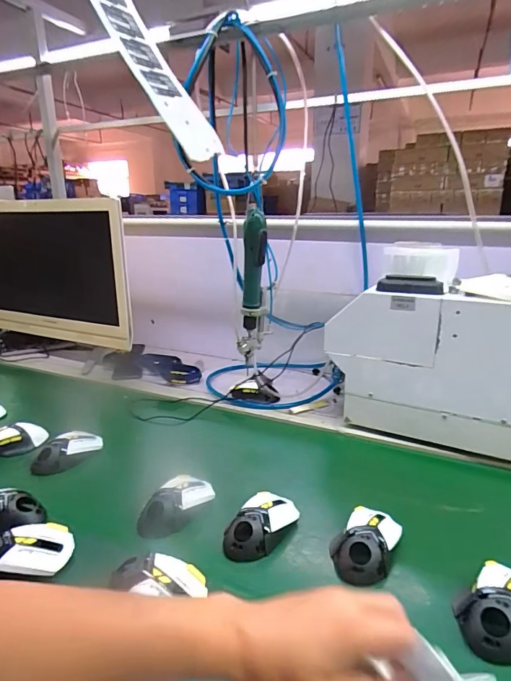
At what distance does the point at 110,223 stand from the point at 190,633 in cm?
92.3

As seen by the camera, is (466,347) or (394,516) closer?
(394,516)

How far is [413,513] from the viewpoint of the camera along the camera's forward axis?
59.6 centimetres

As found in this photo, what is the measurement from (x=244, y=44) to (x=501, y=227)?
1.987ft

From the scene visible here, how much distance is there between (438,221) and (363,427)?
0.46 meters

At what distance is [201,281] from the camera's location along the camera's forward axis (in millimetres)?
1189

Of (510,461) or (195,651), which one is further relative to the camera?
(510,461)

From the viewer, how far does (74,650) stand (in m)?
0.28

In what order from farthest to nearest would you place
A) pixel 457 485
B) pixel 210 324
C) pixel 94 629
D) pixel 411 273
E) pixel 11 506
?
pixel 210 324 > pixel 411 273 > pixel 457 485 > pixel 11 506 > pixel 94 629

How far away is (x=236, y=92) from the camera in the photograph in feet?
3.67

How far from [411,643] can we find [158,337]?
3.581ft

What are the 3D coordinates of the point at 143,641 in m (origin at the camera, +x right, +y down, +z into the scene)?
(-0.079, 0.212, 0.289)

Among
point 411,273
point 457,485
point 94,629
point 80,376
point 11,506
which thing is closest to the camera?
point 94,629

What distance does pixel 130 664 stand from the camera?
11.26 inches

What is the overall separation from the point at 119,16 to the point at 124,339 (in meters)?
0.76

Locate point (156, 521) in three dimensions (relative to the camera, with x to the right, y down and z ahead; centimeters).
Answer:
(-13.6, 24.8, 56.3)

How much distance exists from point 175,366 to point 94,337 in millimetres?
245

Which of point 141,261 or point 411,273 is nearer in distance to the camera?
point 411,273

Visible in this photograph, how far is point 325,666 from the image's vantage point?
0.931ft

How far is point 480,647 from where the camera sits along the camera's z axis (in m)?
0.40

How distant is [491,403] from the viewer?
67.3 cm

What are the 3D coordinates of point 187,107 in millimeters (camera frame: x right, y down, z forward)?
(-67, -228, 402)

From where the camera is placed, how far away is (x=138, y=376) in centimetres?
106.1
